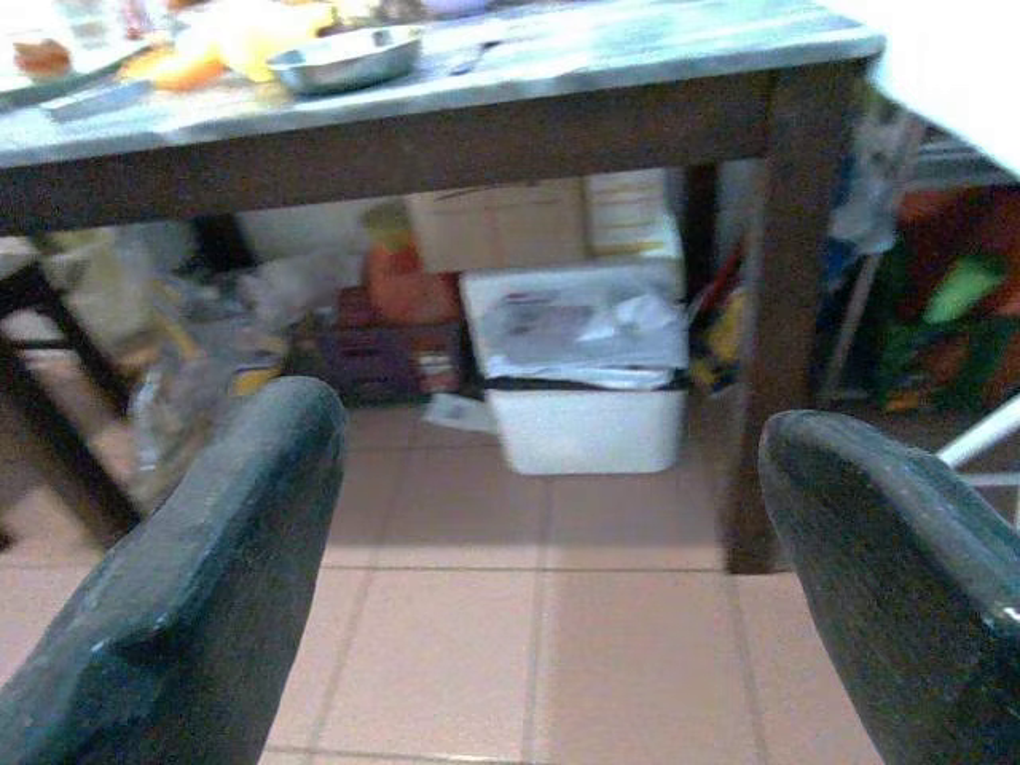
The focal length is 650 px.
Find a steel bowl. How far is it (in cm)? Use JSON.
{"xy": [343, 59], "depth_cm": 53.9}
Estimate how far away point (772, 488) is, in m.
0.100
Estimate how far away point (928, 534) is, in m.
0.066
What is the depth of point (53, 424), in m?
0.919
